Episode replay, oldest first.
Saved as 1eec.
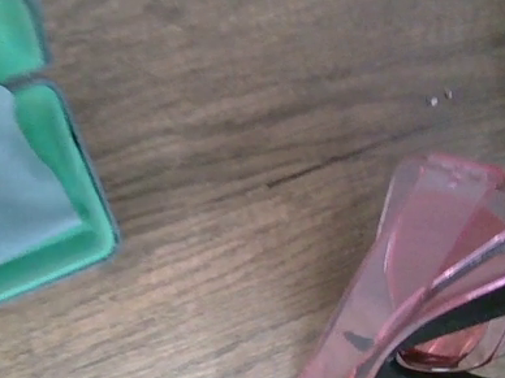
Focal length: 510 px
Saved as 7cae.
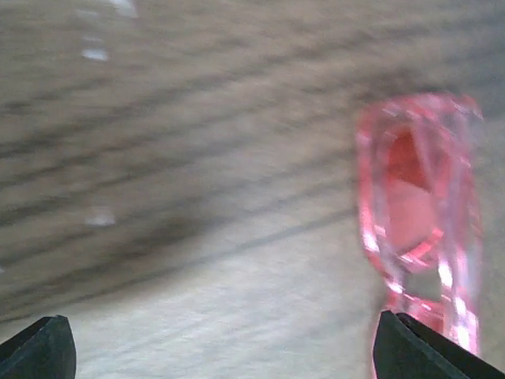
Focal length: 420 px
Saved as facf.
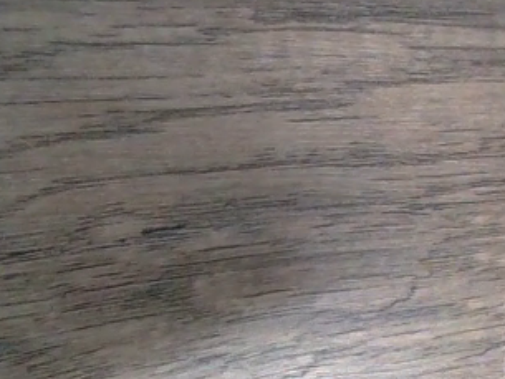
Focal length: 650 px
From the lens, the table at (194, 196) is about 121 millimeters away.
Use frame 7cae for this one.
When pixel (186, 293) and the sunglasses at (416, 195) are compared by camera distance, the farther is the sunglasses at (416, 195).
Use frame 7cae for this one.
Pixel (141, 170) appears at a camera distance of 125 millimeters.
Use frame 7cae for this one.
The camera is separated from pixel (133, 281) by 127 millimeters.
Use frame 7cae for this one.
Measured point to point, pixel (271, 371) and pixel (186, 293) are 45 millimeters apart.
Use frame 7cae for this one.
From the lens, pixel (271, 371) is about 151 millimeters away.
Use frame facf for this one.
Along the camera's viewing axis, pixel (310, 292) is 128 millimeters out.
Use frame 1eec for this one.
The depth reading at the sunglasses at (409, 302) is 131 millimeters.
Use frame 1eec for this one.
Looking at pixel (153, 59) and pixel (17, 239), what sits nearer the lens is pixel (17, 239).
